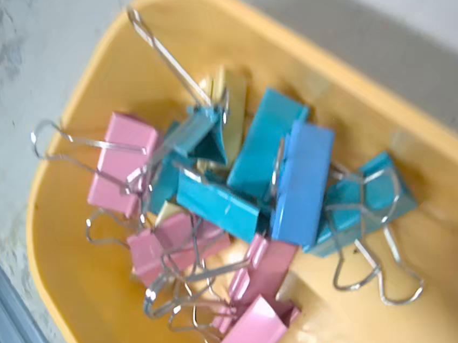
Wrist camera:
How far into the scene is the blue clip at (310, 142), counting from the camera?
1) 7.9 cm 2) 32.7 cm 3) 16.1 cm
3
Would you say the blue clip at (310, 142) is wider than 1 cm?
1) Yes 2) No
1
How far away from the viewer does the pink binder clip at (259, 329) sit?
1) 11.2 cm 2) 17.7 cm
2
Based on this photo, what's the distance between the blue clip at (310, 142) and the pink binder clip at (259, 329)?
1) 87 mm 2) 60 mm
1
